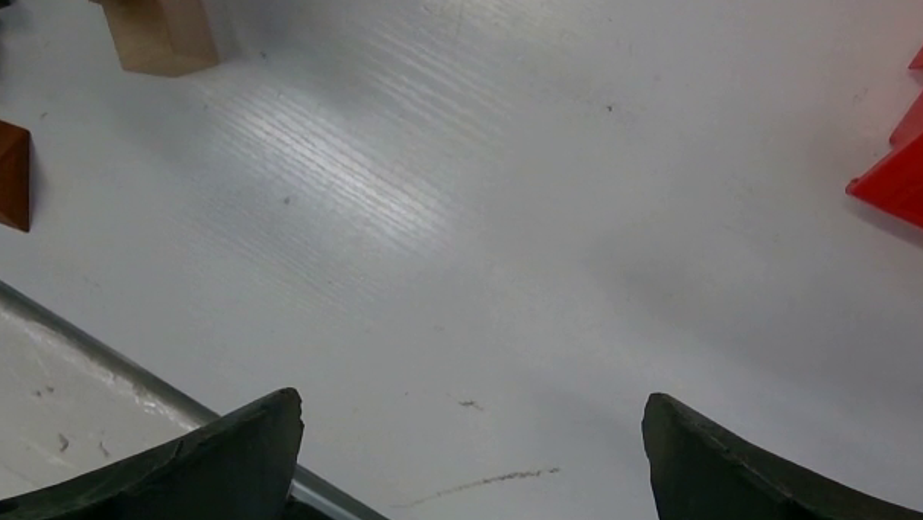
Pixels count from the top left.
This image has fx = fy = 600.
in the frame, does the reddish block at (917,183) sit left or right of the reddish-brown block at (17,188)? right
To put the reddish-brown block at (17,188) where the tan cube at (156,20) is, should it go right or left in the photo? right
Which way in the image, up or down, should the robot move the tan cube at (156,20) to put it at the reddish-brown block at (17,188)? down
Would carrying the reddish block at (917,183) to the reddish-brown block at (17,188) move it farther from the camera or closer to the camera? farther
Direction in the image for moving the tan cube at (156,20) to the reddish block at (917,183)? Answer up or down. down
